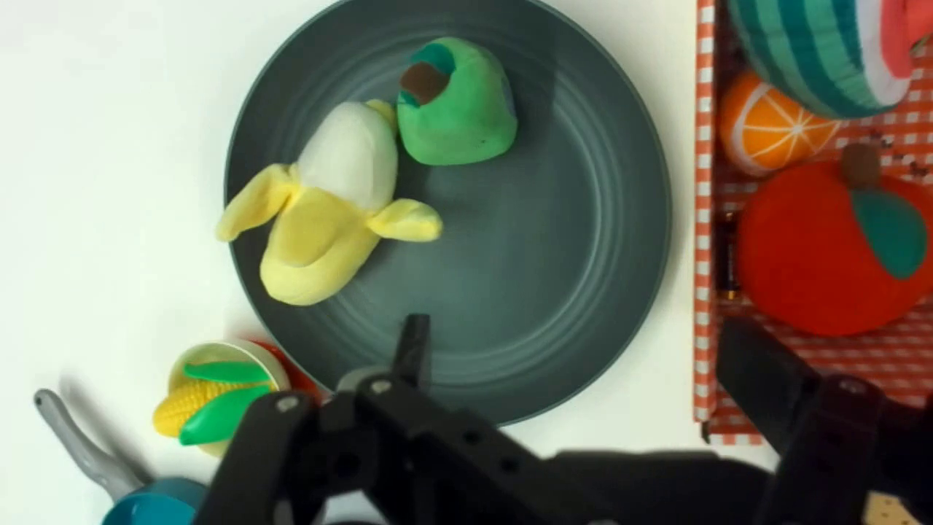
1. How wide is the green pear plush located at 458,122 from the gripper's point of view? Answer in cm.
5.6 cm
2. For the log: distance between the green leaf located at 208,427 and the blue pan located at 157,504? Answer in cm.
15.8 cm
